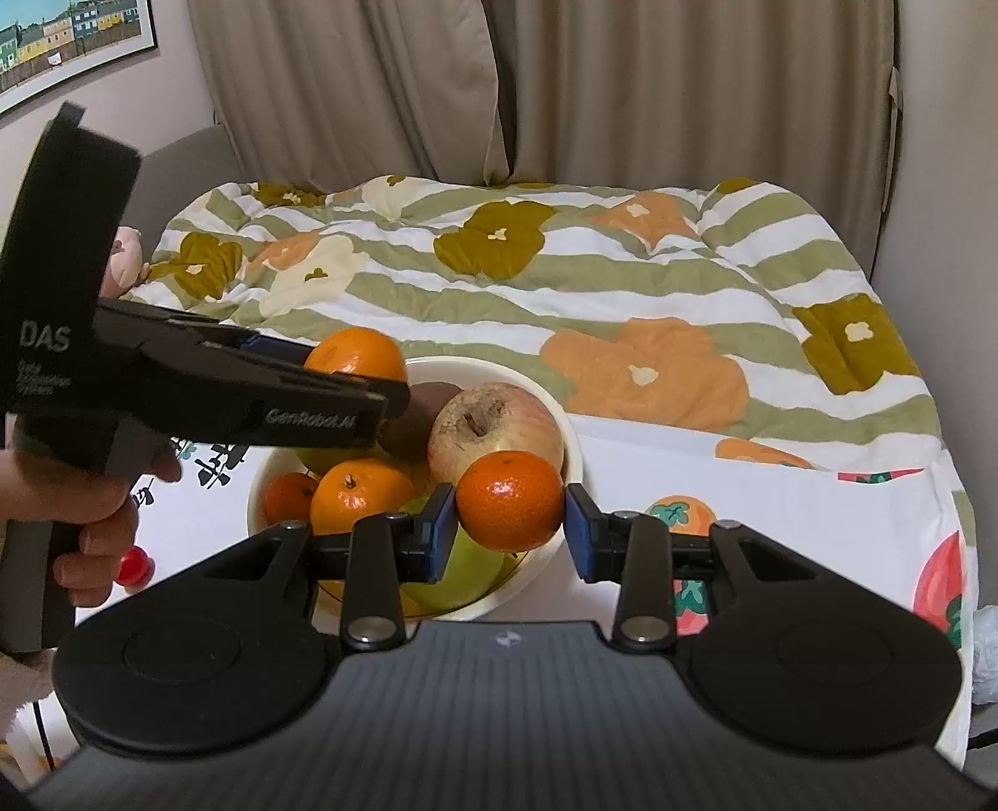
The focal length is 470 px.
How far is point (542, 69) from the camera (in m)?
0.964
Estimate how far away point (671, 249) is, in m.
0.817
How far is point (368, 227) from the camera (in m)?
1.031
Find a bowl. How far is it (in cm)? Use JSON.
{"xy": [571, 438], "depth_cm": 25.0}
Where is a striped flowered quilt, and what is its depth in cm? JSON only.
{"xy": [561, 275], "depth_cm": 75.4}
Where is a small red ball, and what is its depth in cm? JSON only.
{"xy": [135, 564], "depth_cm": 22.8}
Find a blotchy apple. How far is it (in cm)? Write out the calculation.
Location: (496, 425)
Edge pixels: (428, 439), (556, 422)
Size in pixels = sqrt((556 - 428)^2 + (439 - 422)^2) = 129 px
Actual size ≈ 6.6 cm
Depth = focal length * actual size / size in pixels = 470 * 6.6 / 129 = 24.0 cm
